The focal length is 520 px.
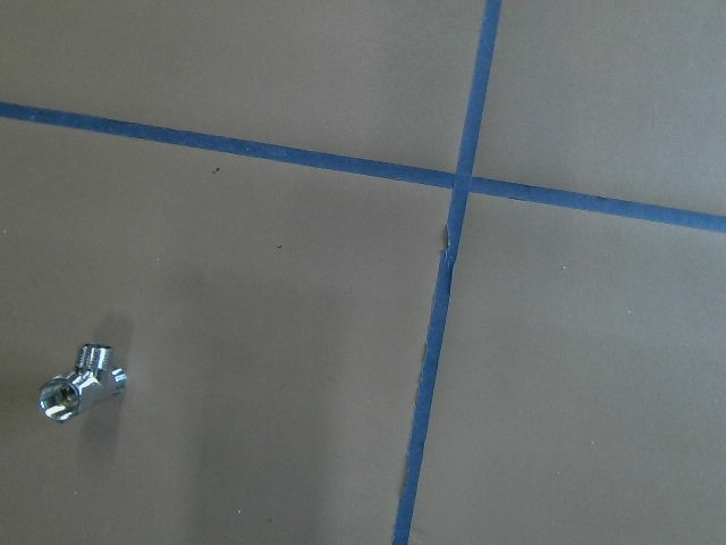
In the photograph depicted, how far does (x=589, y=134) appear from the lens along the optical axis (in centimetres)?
33.5

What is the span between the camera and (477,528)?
13.27 inches

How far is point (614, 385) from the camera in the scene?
1.096 feet

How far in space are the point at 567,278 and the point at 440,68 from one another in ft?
0.518

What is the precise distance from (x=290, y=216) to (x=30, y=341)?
0.193m

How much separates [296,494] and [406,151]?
23.4cm

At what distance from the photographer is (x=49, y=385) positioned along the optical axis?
29.3 centimetres

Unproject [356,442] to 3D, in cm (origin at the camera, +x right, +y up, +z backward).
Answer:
(-0.5, -11.1, -34.0)

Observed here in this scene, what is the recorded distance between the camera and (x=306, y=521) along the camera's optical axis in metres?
0.341

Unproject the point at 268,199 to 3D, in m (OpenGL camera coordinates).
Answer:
(-0.063, 0.047, -0.343)

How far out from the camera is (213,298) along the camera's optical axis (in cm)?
34.4

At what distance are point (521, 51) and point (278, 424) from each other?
0.287m

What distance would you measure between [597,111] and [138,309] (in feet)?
1.061

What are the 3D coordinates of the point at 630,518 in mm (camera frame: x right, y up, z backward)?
(169, -158, -333)

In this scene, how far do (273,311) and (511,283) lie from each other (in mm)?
154

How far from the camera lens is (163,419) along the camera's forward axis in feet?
1.131

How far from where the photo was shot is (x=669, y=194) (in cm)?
33.3

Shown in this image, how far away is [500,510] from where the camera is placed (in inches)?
13.25
